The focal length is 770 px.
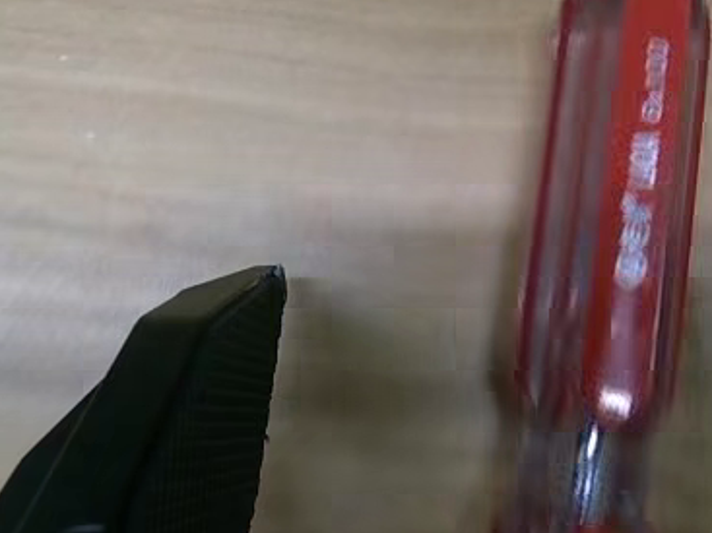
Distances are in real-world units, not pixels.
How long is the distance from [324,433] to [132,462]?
48 millimetres

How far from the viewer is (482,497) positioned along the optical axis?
10.9 centimetres

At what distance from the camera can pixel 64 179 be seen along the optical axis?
4.67 inches

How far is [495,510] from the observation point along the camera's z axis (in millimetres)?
108

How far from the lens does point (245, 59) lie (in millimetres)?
120

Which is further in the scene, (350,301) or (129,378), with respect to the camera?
(350,301)

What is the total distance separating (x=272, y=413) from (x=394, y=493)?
0.021m

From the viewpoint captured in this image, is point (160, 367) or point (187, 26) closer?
point (160, 367)

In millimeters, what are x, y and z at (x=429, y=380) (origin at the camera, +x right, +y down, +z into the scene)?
(11, 16, 111)

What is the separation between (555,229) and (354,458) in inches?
1.68

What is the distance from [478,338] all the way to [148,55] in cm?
6.6

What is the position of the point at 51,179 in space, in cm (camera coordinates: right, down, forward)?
(-4.5, -1.3, 11.9)

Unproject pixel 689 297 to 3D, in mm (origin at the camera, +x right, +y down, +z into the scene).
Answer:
(49, 5, 109)

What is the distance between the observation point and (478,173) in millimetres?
115

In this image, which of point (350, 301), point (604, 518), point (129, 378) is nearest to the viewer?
point (129, 378)

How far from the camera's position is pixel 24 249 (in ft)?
0.386

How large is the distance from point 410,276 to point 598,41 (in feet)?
0.141

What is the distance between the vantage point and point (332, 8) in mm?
120

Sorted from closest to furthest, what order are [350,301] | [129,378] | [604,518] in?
[129,378] → [604,518] → [350,301]

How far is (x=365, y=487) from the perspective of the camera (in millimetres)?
110

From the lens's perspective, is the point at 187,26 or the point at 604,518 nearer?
the point at 604,518

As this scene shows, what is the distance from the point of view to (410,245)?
0.373 ft

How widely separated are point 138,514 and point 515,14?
0.090 meters
